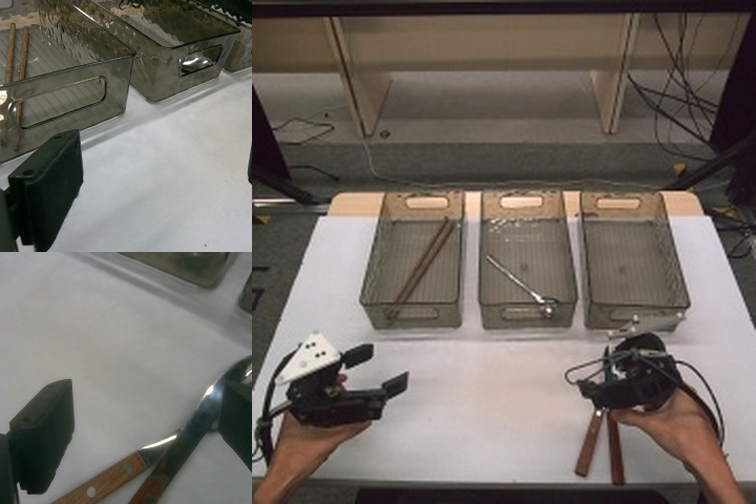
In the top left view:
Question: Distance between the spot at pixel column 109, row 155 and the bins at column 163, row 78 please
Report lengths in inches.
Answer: About 4.3 inches

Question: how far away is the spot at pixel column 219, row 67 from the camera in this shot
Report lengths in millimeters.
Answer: About 335 millimeters

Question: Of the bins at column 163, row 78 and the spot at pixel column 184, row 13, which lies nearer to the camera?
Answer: The bins at column 163, row 78

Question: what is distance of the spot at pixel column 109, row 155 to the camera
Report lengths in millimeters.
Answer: About 225 millimeters

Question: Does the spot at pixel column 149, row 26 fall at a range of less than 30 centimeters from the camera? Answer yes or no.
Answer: No

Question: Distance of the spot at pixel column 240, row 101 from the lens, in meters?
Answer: About 0.317 meters

